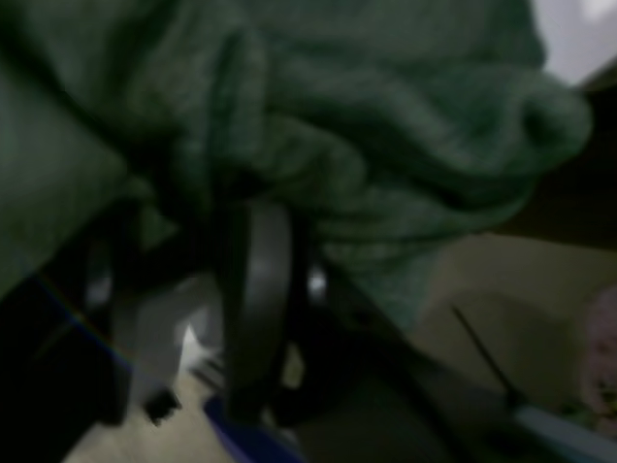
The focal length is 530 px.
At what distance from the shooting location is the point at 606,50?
8.99 inches

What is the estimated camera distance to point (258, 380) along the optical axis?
0.303ft

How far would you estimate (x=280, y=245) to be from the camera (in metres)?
0.09

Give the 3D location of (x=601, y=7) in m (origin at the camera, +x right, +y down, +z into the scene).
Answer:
(0.104, -0.081, 0.221)

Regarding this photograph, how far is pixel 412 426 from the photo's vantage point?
6.7cm

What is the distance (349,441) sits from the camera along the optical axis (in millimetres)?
79

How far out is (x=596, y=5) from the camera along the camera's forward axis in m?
0.22

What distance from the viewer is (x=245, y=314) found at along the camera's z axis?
87mm

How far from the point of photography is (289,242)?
9.0cm

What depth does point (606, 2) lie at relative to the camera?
8.74 inches

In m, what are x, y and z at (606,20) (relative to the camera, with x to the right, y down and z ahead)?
(0.107, -0.077, 0.225)
